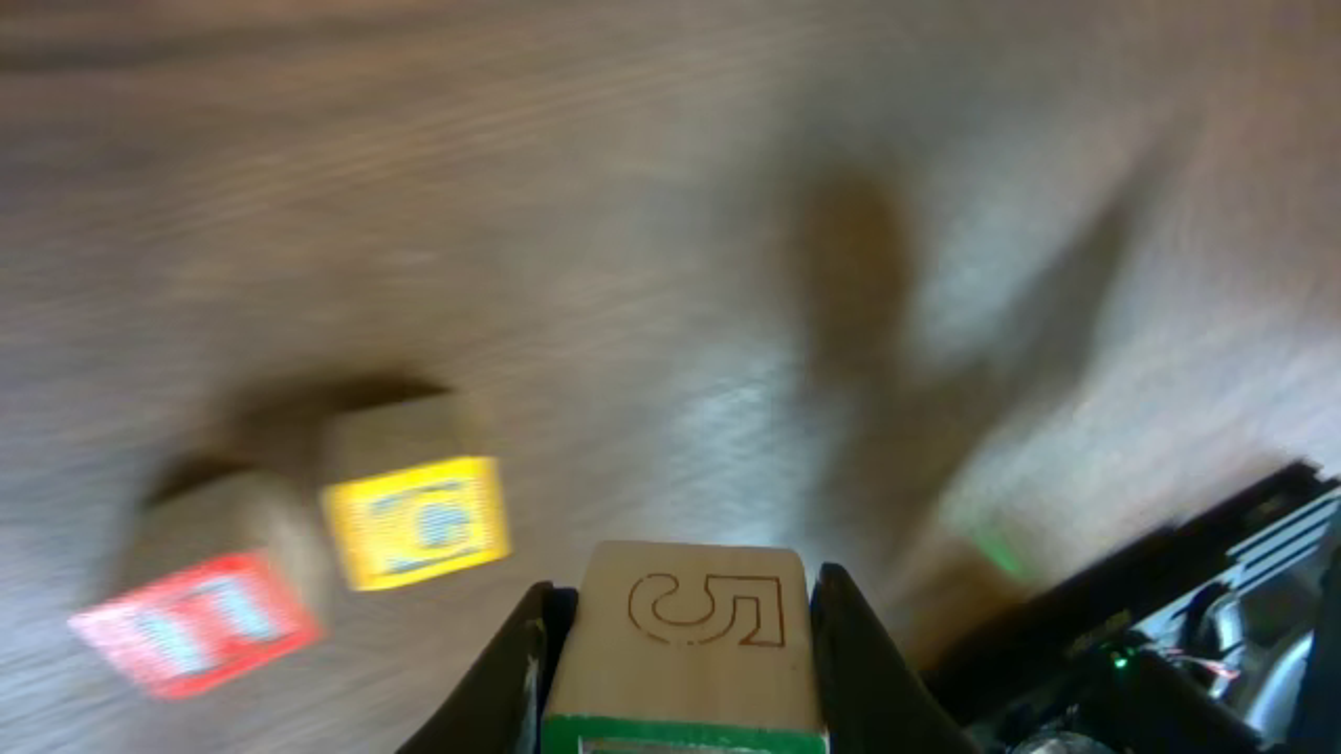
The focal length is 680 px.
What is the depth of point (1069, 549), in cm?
34.1
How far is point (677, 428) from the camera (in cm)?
20.3
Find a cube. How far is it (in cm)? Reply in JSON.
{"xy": [212, 606], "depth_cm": 13.6}
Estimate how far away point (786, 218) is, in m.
0.18
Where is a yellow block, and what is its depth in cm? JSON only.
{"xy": [415, 520], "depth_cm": 14.6}
